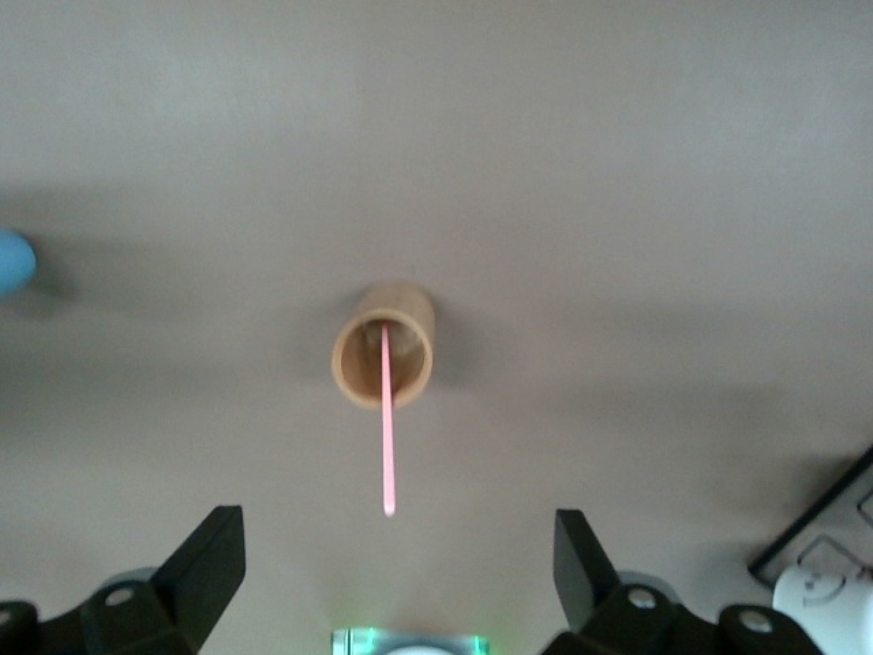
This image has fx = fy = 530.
Ignoring sideways offset, the pink stick is ahead of the fingertips along the gripper's pointing direction by 18.5 cm.
For the fingers to line up with the pink stick, the hand should shift 2.1 cm to the left.
